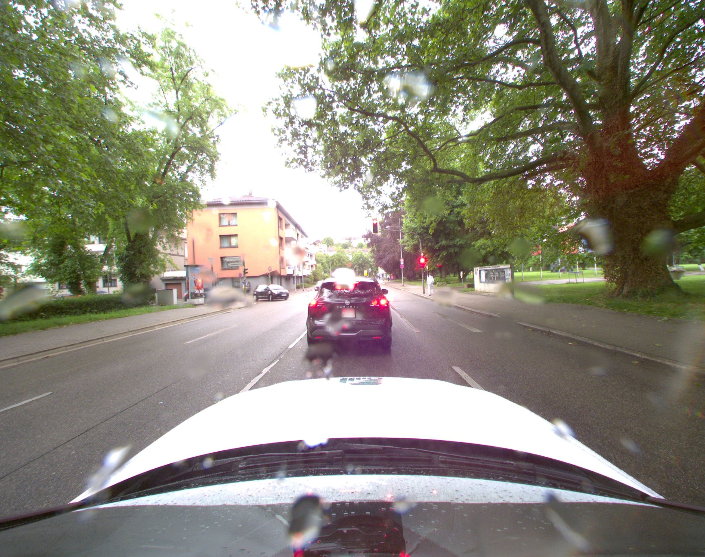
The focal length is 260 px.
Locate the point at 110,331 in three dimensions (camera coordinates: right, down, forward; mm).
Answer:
(-8488, 1851, 9051)

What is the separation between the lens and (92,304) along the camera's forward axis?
47.1 ft

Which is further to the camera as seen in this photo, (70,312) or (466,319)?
(70,312)

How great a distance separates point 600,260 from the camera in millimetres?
9238

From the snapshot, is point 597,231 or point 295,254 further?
point 295,254

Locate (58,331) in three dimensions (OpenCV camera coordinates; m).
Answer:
(-10.32, 1.87, 9.11)

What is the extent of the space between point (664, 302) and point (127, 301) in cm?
2526

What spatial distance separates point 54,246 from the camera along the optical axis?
19001mm

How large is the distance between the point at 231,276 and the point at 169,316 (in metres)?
22.3

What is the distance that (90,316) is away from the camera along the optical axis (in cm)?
1200

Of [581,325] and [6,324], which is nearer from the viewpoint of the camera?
[581,325]

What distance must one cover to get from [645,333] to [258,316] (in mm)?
12369

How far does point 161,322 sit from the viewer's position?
1096 centimetres

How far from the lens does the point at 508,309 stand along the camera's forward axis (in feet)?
34.0

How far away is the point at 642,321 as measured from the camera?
672 cm

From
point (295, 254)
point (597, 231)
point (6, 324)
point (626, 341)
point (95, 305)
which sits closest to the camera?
point (626, 341)

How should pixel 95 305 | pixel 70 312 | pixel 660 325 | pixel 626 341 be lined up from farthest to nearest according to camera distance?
pixel 95 305 > pixel 70 312 > pixel 660 325 > pixel 626 341

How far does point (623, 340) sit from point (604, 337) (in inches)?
14.0

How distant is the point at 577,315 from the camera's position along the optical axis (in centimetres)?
821

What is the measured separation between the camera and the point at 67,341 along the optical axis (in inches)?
299

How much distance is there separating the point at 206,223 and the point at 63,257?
16999 millimetres

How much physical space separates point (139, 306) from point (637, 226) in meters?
25.7

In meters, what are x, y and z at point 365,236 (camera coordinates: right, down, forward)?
(1.84, -9.64, 63.21)
